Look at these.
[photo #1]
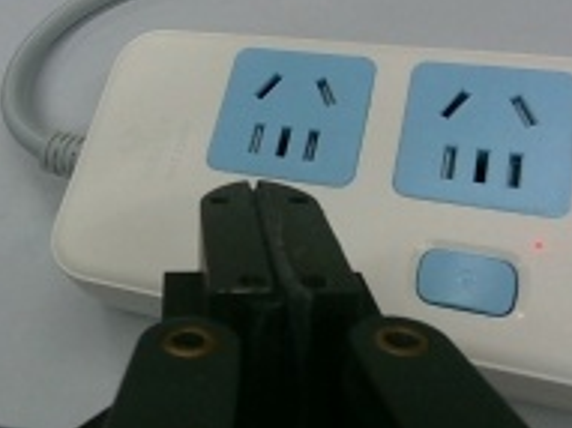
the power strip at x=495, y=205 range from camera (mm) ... 136
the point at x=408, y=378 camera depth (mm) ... 68
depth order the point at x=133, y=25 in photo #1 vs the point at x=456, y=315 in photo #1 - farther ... point at x=133, y=25 in photo #1
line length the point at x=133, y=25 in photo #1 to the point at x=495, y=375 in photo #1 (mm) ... 151
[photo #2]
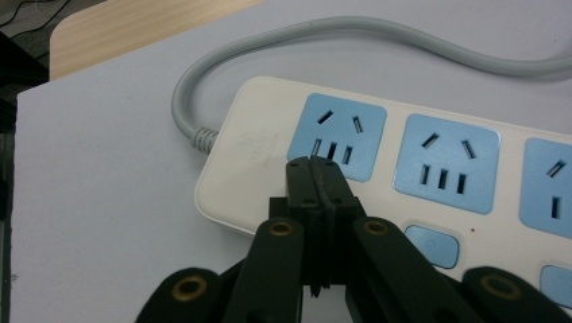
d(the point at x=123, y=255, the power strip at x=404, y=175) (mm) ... 137
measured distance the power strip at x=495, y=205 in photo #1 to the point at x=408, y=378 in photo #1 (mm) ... 76
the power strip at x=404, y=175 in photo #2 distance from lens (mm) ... 109
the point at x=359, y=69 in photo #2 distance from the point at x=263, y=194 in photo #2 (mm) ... 97
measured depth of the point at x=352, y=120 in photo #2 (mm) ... 121
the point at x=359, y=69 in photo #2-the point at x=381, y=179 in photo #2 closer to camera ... point at x=381, y=179 in photo #2
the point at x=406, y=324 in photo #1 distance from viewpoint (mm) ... 77
